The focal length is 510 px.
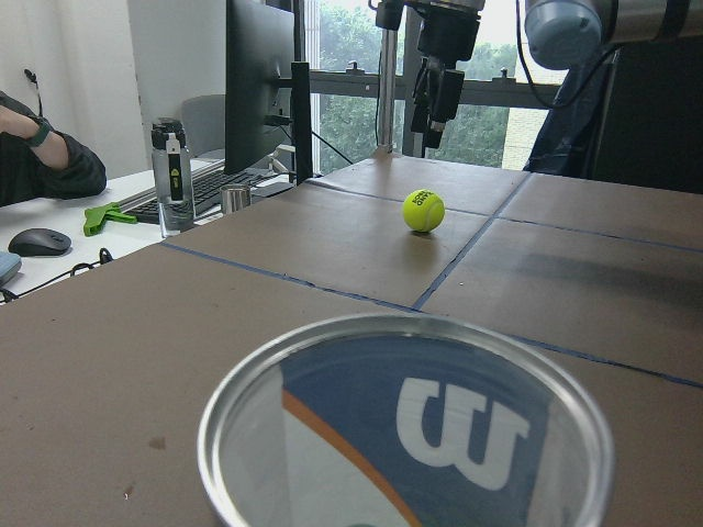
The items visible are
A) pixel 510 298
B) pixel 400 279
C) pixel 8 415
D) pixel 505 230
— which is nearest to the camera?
pixel 8 415

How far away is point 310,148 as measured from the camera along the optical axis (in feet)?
4.010

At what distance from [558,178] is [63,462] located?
1125 millimetres

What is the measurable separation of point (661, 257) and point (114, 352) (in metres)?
0.739

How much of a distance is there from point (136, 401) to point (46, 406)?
2.77 inches

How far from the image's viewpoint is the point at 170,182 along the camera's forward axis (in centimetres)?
96.3

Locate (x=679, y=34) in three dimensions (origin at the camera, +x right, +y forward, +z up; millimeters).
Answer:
(358, 554, 254)

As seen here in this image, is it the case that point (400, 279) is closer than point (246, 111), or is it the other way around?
point (400, 279)

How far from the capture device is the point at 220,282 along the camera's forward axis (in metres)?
0.632

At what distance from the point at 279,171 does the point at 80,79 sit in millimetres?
1335

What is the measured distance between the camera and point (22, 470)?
0.351 metres

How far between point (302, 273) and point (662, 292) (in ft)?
1.498

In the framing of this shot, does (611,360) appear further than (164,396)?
Yes

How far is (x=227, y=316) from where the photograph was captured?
1.823ft

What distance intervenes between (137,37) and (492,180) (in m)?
1.704

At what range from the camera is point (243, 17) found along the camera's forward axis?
92.9 centimetres

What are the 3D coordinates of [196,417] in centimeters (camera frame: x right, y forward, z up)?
(-12.4, 40.6, -12.0)

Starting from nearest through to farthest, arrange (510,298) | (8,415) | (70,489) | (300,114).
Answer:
(70,489), (8,415), (510,298), (300,114)

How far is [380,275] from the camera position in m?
0.667

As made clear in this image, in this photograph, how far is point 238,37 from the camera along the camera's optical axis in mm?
926

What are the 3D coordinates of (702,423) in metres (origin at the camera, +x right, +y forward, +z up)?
(0.286, 0.415, -0.128)

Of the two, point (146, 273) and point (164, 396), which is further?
point (146, 273)

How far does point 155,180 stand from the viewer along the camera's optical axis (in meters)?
0.967
